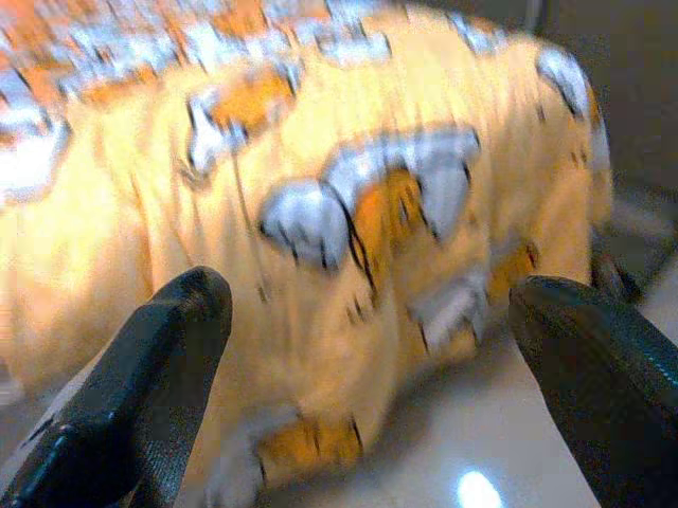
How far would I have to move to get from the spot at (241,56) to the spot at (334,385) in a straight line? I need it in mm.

Around 541 millimeters

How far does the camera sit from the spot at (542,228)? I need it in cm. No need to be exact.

Around 73 centimeters

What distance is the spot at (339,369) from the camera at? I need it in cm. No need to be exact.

Around 52 centimeters

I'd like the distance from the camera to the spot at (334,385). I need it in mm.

Around 530 millimeters

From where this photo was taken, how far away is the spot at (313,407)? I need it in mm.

Around 542 millimeters

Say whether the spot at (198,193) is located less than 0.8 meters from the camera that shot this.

Yes

